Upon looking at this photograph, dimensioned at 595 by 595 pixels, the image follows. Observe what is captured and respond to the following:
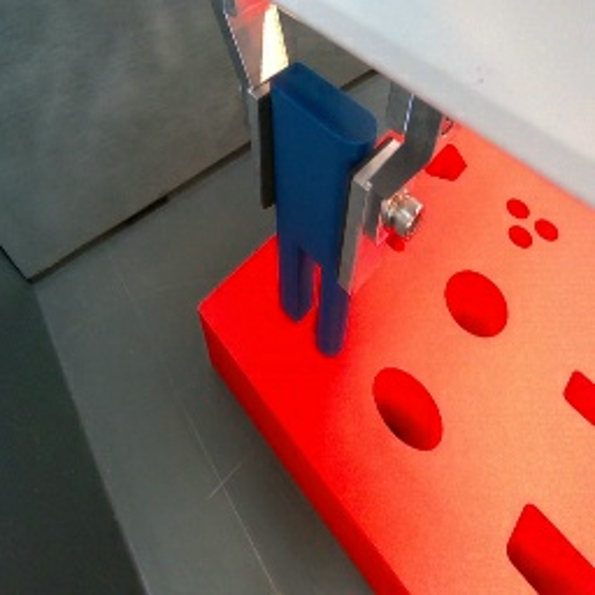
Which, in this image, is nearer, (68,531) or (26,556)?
(26,556)

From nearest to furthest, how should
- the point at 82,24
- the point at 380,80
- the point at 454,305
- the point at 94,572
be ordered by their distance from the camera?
the point at 94,572, the point at 454,305, the point at 82,24, the point at 380,80

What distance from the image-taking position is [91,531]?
17.9 cm

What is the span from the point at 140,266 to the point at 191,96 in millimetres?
118

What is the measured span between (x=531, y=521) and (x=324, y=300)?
0.123 meters

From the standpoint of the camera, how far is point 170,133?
303mm

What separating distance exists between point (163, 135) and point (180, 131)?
0.014 m

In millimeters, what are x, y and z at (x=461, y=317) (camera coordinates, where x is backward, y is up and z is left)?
(-238, -9, -112)

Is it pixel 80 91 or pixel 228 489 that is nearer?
pixel 228 489

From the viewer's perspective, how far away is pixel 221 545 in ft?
0.643

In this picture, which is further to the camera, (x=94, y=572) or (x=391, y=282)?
(x=391, y=282)

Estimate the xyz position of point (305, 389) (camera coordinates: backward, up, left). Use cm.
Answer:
(-18.3, -3.4, -0.8)

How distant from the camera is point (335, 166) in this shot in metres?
0.115

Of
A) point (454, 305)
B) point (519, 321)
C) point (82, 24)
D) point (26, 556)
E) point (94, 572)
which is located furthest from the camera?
point (82, 24)

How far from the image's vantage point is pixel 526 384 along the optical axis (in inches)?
7.31

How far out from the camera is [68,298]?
0.264 m

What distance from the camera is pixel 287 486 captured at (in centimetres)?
21.0

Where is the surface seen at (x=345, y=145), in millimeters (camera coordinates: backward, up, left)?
(-108, 34, -16)

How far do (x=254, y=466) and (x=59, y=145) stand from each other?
0.225 meters

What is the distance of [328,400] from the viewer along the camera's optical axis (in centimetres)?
18.1

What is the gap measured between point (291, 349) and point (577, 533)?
14.0 centimetres

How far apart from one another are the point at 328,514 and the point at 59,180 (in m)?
0.257

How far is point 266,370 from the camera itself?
188mm
